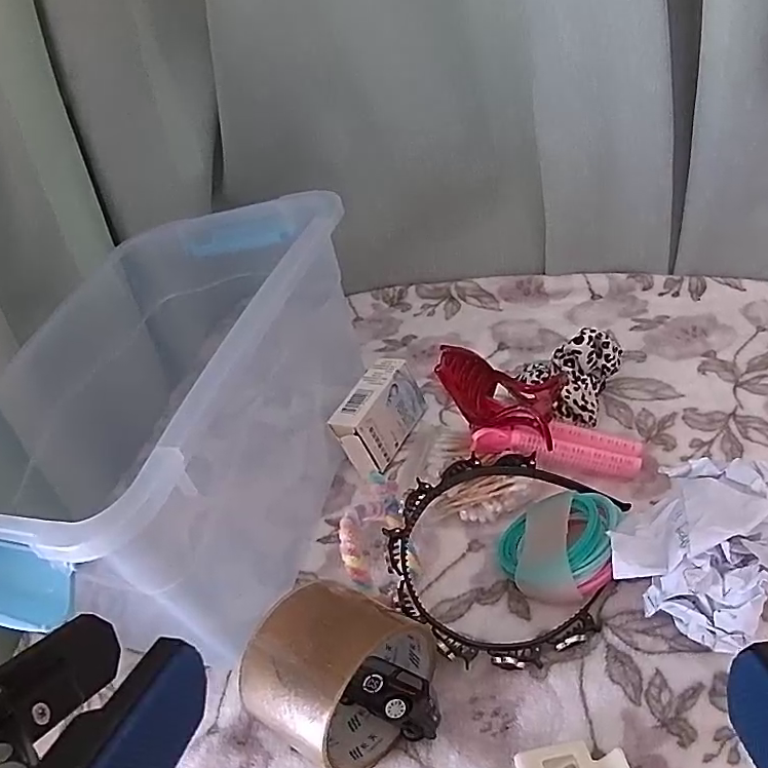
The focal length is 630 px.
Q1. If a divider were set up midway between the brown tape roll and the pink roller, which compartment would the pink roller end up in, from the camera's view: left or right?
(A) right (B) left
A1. (A) right

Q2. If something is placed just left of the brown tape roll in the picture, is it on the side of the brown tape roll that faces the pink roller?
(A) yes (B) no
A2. (B) no

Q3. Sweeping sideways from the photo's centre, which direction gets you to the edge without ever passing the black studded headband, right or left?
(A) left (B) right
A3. (A) left

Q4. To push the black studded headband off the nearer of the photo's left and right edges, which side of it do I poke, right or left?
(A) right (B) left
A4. (B) left

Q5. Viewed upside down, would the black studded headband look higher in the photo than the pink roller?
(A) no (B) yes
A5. (B) yes

